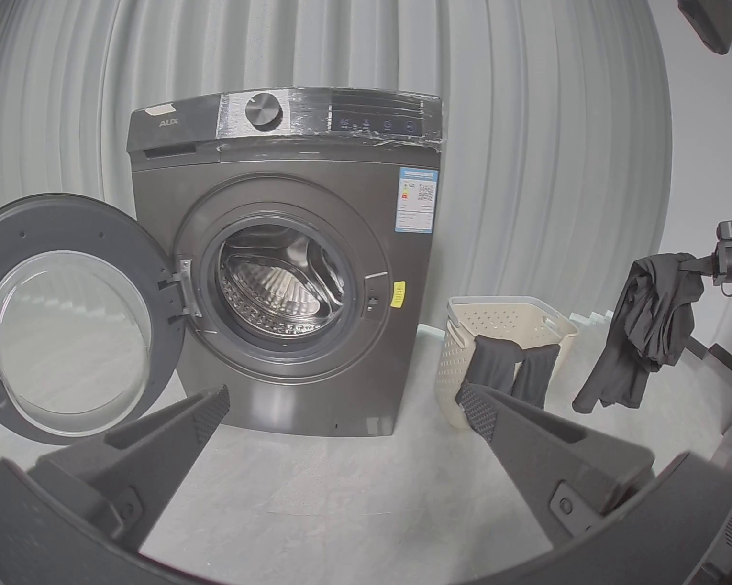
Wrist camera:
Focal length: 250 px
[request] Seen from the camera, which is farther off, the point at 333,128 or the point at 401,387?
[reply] The point at 401,387
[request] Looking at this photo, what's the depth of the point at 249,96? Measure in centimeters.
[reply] 30.5 centimetres
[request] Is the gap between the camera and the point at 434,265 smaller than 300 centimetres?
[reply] Yes
